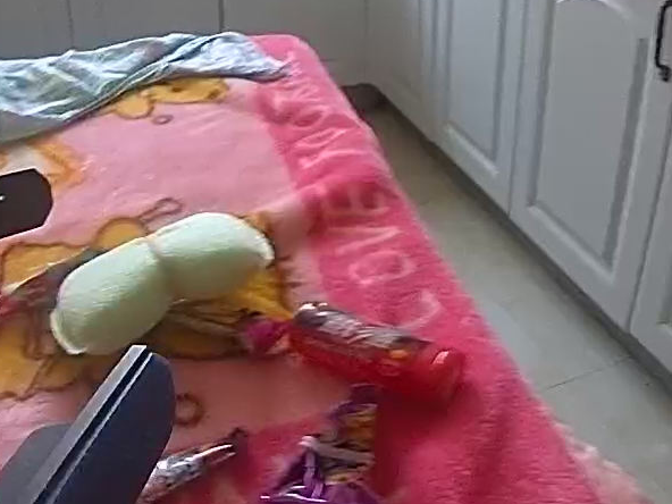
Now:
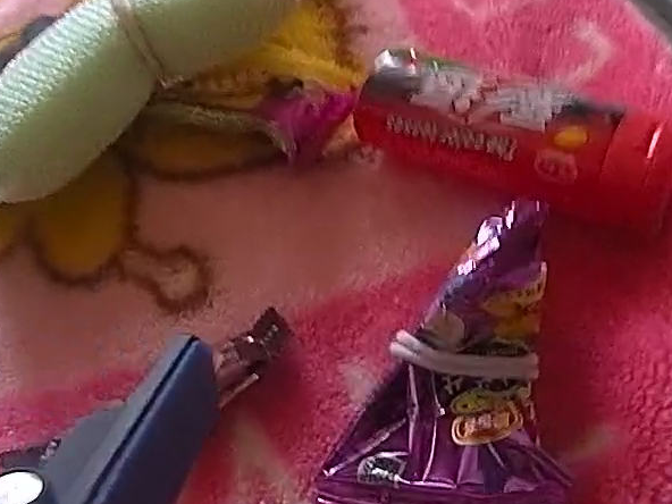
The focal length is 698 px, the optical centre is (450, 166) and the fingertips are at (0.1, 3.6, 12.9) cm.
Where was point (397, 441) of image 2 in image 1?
[300, 484]
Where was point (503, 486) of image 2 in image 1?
out of view
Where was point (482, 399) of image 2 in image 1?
[344, 471]
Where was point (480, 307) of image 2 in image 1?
[343, 420]
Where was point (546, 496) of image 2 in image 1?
out of view
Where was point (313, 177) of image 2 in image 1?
[263, 365]
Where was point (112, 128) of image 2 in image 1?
[147, 323]
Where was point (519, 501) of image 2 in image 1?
out of view
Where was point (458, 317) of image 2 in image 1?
[333, 428]
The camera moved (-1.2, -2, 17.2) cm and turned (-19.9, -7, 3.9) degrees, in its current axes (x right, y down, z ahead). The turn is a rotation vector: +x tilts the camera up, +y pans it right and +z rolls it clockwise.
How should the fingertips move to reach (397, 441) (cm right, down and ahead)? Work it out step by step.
In image 1: (300, 484)
Lens distortion: too large to triangulate
Depth by eye: about 13.6 cm
Right of the camera: about -1.1 cm
Down from the camera: about 5.7 cm
Offset = (right, down, depth) - fingertips = (-1.1, 5.7, 13.6) - (0.1, 3.6, 12.9) = (-1.2, 2.1, 0.7) cm
Between the fingers? no
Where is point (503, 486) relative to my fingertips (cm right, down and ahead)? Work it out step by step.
In image 1: out of view, so can't triangulate
Depth by eye: about 12.7 cm
Right of the camera: about 1.0 cm
Down from the camera: about 6.3 cm
Offset = (right, down, depth) - fingertips = (1.0, 6.3, 12.7) - (0.1, 3.6, 12.9) = (0.9, 2.7, -0.2) cm
Between the fingers? no
